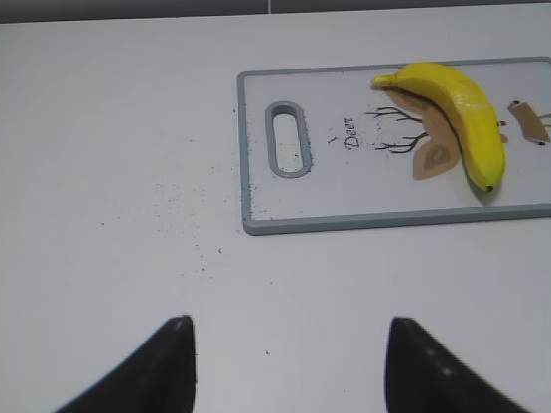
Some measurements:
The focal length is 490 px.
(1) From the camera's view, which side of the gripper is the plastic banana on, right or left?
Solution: right
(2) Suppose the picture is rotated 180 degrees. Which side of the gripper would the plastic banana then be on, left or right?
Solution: left
